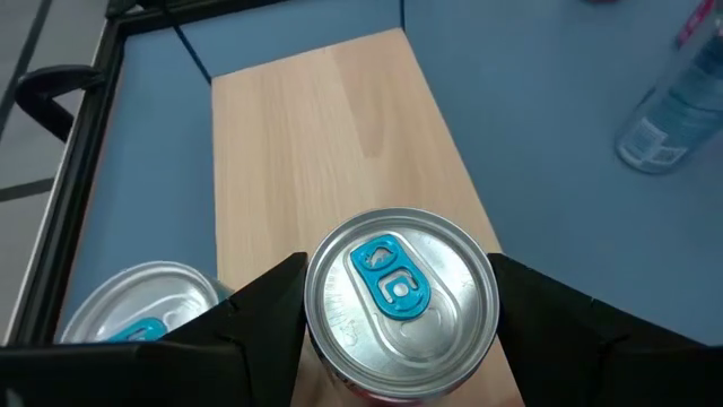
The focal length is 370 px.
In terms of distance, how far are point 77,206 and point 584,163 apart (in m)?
0.47

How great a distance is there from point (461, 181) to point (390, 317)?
193mm

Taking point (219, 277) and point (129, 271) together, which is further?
point (219, 277)

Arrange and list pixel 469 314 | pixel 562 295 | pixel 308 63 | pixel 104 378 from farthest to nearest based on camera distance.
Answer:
pixel 308 63, pixel 469 314, pixel 562 295, pixel 104 378

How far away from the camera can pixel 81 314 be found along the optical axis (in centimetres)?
11.3

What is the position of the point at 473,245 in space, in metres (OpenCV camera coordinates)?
(0.031, 0.011, 0.104)

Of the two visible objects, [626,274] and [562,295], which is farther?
[626,274]

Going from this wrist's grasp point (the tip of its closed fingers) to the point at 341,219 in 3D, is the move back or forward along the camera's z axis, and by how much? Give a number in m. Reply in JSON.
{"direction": "forward", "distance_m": 0.158}

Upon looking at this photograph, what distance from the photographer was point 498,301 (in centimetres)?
9.6

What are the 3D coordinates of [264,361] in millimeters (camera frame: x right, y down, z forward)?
(-19, 30, 70)

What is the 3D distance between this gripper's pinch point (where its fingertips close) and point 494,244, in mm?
154

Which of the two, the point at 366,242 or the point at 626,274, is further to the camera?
the point at 626,274

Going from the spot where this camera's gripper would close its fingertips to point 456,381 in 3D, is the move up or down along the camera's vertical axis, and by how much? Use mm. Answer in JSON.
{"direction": "down", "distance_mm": 23}

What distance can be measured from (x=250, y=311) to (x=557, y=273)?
0.26 m

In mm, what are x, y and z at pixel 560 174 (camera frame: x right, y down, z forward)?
(168, -28, 311)

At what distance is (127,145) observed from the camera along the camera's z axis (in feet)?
1.28

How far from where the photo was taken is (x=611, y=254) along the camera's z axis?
27.3 cm

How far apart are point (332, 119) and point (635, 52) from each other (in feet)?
1.04

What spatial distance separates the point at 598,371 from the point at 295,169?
259mm

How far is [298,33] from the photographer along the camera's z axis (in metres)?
0.45

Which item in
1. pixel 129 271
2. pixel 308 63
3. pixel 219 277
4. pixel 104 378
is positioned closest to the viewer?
pixel 104 378

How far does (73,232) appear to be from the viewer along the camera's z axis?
33.8 cm

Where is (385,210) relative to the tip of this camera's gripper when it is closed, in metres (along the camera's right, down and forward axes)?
(-0.004, -0.018, 0.002)

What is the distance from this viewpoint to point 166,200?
1.131ft

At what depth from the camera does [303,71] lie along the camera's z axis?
0.35 meters

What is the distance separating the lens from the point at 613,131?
326mm

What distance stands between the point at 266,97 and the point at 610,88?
1.083 feet
